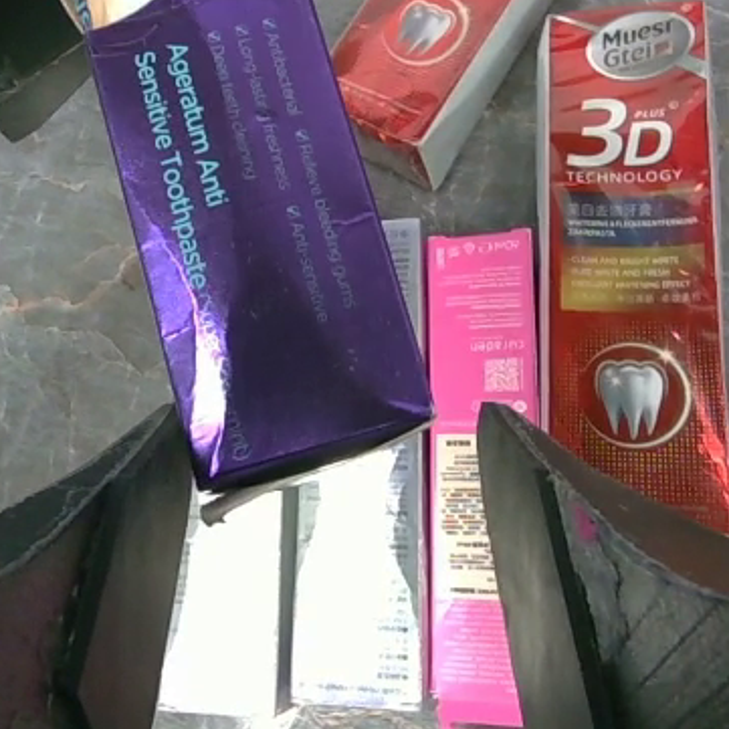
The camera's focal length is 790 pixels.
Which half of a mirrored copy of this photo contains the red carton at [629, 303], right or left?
left
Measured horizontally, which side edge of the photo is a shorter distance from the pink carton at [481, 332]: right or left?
right
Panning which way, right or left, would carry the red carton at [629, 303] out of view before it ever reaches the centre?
left
